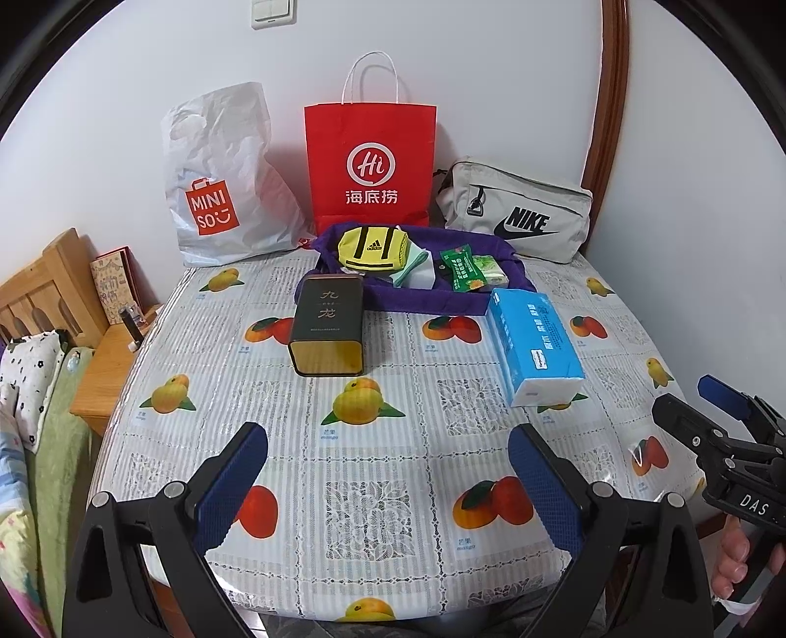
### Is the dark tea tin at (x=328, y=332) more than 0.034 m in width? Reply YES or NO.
YES

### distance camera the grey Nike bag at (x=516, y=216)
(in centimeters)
The camera is 52.5 cm from the grey Nike bag at (x=516, y=216).

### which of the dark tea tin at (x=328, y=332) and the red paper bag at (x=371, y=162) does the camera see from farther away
The farther one is the red paper bag.

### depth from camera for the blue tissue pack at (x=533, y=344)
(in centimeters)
Estimated at 31.8 cm.

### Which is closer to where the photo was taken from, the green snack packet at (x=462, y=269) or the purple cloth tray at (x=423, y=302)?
The purple cloth tray is nearer.

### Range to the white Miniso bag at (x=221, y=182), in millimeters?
I'd estimate 370 mm.

